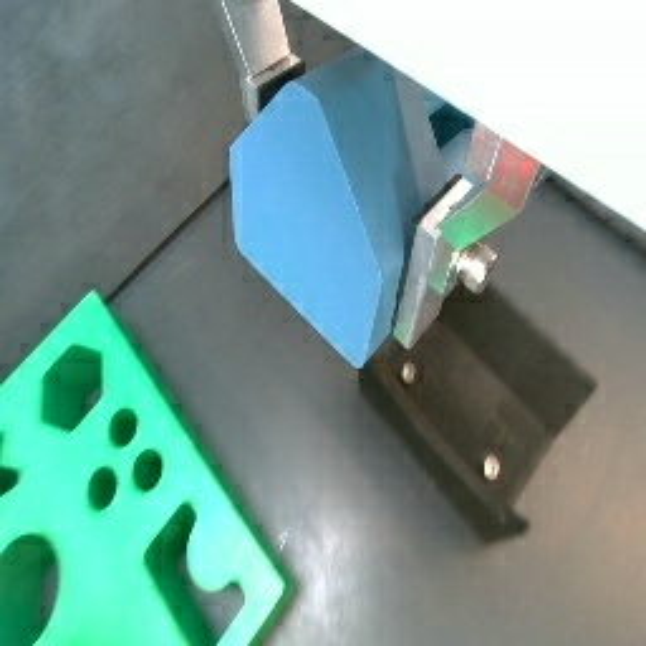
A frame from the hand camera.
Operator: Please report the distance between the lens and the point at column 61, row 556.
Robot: 0.249 m
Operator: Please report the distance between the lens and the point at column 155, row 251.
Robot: 0.376 m
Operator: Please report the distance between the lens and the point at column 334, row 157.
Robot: 0.111 m
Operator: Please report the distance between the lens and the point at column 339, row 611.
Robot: 0.264 m
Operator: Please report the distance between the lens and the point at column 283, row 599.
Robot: 0.243 m
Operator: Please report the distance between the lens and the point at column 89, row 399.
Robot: 0.337 m
